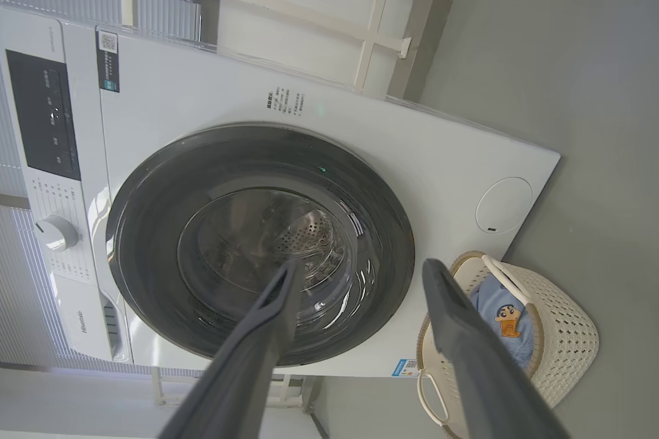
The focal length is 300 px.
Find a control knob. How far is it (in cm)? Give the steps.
Position in the image: (55, 231)
Endpoints: (49, 215), (64, 250)
Span in pixels = √((64 - 49)² + (250 - 215)²) = 38 px
Physical span ≈ 5.6 cm
Distance = focal length × physical span / span in pixels = 300 × 5.6 / 38 = 44.2 cm
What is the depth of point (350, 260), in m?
0.52
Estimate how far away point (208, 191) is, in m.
0.40
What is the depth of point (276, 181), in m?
0.40
